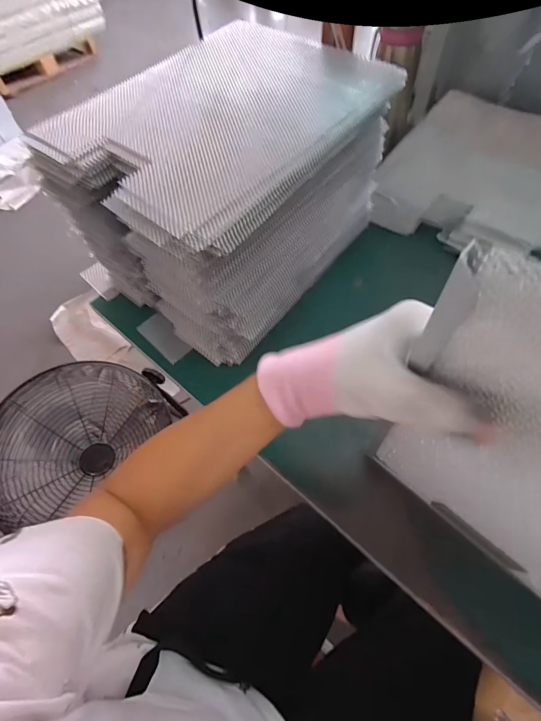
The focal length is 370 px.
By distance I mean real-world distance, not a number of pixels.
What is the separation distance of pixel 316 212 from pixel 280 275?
8.6 cm

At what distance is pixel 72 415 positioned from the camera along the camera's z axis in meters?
0.86

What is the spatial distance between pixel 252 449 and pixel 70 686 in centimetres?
17.1

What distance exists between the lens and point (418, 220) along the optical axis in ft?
1.88

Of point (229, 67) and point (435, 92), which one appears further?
point (435, 92)

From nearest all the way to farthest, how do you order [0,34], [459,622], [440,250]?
[459,622]
[440,250]
[0,34]

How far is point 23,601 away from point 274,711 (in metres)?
0.37

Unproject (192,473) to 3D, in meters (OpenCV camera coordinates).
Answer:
(-0.062, 0.089, 0.290)

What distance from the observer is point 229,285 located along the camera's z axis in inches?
14.86

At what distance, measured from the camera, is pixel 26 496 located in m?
0.80

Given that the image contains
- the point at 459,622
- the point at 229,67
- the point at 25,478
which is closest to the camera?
the point at 459,622

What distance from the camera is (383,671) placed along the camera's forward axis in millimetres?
488

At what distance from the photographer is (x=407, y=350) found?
0.674 feet

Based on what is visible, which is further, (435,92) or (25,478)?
(25,478)

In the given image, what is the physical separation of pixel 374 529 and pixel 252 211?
34.7 centimetres

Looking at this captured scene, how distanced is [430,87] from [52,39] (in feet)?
7.86

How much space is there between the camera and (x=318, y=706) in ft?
1.55

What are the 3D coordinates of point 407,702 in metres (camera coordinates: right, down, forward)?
(0.172, 0.431, 0.465)

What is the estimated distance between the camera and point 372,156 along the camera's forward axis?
1.583 feet

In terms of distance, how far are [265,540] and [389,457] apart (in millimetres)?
263

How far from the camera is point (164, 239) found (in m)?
0.30

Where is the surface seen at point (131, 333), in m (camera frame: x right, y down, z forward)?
(-0.201, -0.040, 0.532)

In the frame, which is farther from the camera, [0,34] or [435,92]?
[0,34]
